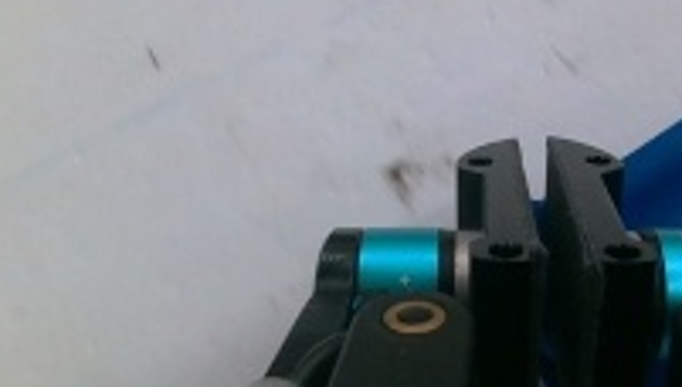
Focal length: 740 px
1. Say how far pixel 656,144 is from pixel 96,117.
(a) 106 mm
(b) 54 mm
(a)
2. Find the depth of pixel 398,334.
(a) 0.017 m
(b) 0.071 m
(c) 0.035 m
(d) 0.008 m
(b)
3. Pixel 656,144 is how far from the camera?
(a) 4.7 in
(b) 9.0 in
(a)
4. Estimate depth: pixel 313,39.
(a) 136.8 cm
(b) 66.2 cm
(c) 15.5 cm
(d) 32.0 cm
(c)
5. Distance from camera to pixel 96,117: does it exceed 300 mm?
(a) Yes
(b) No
(b)
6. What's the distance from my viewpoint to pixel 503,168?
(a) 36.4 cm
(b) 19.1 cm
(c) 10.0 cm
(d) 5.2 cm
(c)
